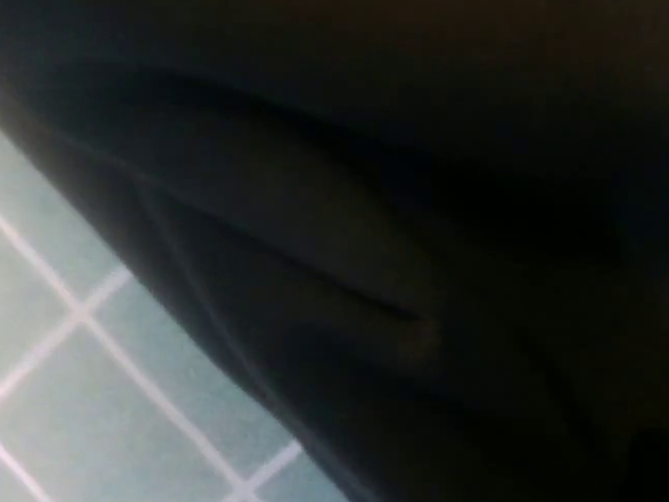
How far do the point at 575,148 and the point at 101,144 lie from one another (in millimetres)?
86

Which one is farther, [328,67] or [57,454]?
[57,454]

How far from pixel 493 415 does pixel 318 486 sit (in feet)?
0.128

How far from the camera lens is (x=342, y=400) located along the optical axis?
0.173 m

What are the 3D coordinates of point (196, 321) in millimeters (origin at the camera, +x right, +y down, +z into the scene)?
(-26, 13, 178)

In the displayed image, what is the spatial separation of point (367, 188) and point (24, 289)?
0.075 meters

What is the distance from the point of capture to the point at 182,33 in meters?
0.166

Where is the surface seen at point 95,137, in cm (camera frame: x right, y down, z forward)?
(-4.4, -2.1, 17.4)

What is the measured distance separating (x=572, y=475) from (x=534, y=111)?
0.216 ft

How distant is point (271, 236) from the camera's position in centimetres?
16.8

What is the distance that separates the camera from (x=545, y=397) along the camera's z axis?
16.7cm

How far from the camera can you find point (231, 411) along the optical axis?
18.4cm

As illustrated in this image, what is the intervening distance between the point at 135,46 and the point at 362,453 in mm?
85

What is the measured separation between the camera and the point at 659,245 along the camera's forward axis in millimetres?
159

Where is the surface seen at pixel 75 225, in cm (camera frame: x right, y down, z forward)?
(-5.1, -0.5, 18.4)

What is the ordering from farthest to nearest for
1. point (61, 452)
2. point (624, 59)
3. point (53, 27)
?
point (61, 452)
point (53, 27)
point (624, 59)

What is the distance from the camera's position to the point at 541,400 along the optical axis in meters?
0.167

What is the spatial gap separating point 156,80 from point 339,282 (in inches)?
1.95

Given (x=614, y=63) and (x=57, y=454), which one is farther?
(x=57, y=454)

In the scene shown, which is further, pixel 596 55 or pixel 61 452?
pixel 61 452

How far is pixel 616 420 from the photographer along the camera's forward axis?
167 millimetres

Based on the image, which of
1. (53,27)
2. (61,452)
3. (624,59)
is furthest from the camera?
(61,452)

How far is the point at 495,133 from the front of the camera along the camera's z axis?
0.158 meters
